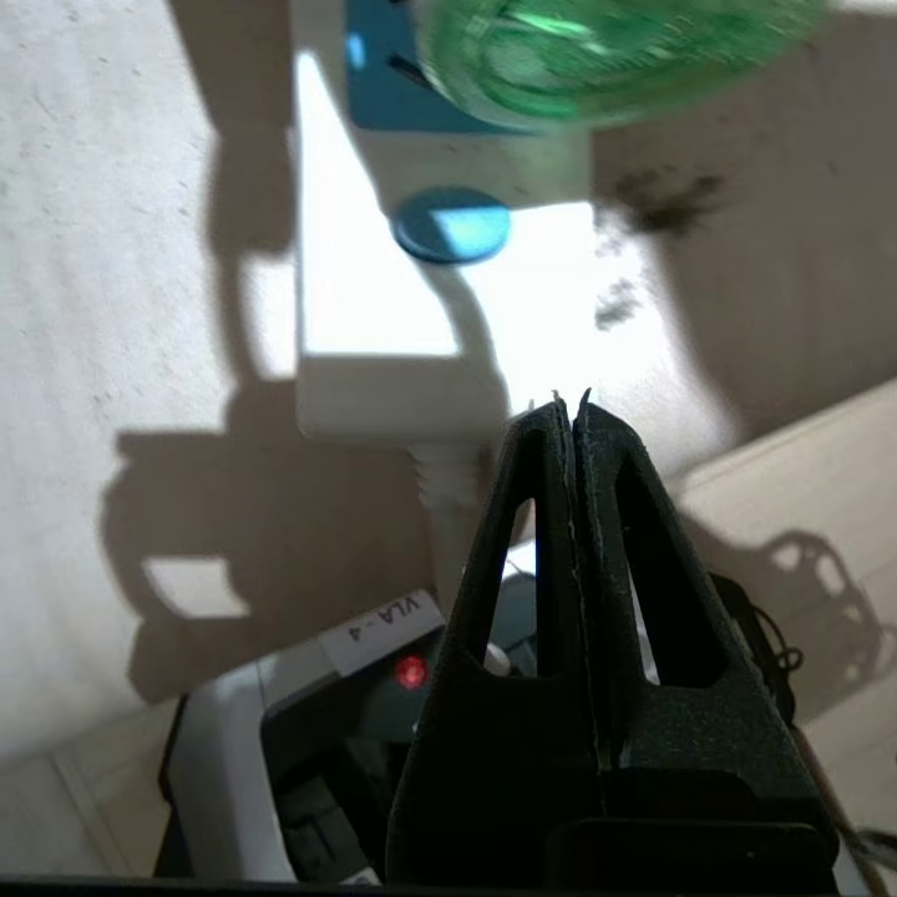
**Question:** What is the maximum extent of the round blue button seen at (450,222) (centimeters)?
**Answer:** 2 centimeters

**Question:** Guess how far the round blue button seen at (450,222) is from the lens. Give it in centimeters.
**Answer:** 14 centimeters

